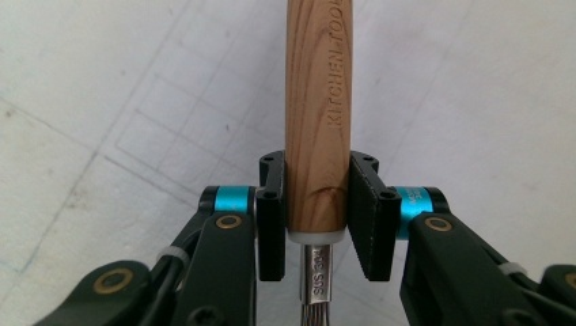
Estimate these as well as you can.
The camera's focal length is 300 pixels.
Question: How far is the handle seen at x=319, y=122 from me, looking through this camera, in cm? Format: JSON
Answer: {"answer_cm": 8.0}

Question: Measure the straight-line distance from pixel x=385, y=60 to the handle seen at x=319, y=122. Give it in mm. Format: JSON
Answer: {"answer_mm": 84}

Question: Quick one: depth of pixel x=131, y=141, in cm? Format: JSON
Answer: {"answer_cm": 13.8}

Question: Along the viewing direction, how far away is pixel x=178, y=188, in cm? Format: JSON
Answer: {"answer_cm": 13.6}

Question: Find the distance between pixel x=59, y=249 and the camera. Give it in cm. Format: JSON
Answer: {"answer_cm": 13.3}

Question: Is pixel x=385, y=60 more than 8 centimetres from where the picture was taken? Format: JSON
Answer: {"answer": true}

